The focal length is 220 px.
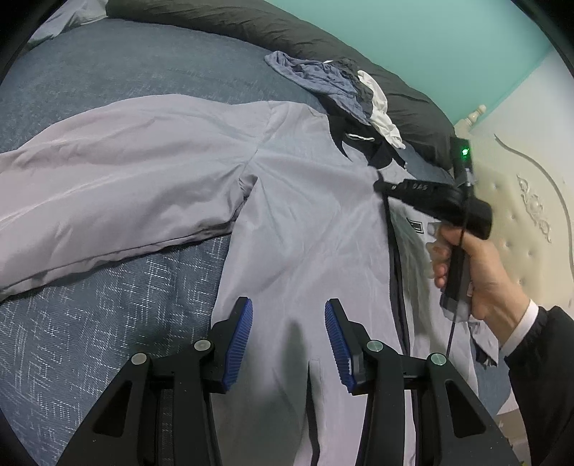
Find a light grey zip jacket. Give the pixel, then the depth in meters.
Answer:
[305,222], 0.212 meters

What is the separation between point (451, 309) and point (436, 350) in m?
0.114

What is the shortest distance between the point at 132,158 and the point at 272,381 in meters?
0.199

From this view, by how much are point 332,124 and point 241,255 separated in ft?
1.107

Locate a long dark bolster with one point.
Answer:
(250, 21)

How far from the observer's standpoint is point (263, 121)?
24.9 centimetres

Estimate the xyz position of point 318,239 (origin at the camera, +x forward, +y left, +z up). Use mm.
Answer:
(218, -31, 4)

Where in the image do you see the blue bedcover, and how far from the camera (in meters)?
[107,322], 0.101 meters

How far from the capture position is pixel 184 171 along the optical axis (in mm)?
149

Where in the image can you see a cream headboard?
(520, 179)

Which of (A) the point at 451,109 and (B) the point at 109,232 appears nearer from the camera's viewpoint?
(B) the point at 109,232

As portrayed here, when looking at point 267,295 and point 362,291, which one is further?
point 362,291

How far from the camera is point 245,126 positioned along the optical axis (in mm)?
229

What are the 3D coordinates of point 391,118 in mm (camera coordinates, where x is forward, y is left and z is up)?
(738, -438, 521)

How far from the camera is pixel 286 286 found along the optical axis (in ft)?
0.587

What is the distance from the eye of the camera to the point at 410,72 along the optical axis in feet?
2.444

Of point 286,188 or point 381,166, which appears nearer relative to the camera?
point 286,188

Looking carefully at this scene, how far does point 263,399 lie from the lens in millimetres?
126

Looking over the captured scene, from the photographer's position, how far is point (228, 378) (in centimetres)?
6.6

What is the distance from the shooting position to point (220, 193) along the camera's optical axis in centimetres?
16.9

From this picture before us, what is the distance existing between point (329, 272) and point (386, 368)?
149 millimetres
